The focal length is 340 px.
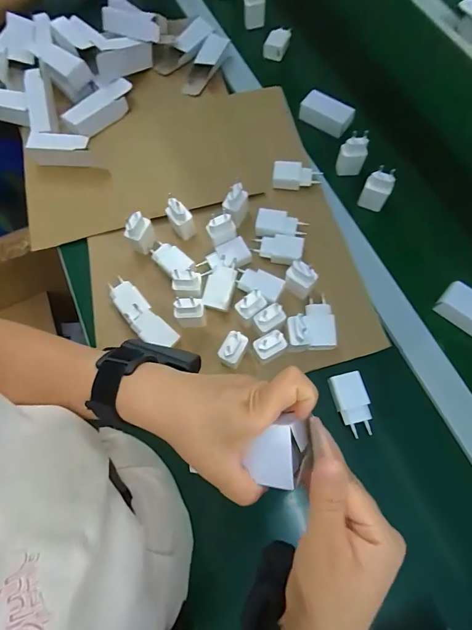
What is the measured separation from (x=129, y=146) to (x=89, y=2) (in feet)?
1.05

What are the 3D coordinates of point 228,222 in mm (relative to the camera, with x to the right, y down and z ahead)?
(-11, -135, 503)

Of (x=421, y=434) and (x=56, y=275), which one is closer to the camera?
(x=421, y=434)

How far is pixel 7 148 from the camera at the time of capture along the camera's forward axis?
3.420ft

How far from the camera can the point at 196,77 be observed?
0.66 meters

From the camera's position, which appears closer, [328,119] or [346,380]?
[346,380]

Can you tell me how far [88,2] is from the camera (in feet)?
2.36

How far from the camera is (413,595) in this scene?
0.44m

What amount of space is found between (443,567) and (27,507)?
0.52 meters

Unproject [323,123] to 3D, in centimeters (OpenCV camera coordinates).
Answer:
(15.9, -34.8, 62.7)

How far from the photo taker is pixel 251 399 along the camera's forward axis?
0.767ft

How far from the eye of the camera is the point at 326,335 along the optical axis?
1.534ft

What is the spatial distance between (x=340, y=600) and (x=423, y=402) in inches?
17.28

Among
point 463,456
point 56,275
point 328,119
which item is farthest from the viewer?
point 56,275

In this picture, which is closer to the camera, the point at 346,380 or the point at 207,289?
the point at 346,380

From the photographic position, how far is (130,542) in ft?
0.80

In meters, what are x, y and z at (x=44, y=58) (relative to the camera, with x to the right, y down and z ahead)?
(-0.351, -0.469, 0.632)

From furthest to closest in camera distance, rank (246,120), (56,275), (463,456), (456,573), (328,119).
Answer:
(56,275), (246,120), (328,119), (463,456), (456,573)

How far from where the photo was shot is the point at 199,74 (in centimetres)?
66.0

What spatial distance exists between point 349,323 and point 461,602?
382 millimetres

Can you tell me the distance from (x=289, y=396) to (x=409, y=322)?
0.43 m

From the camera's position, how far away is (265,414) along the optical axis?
23.0cm

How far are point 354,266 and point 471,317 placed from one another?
0.588 feet
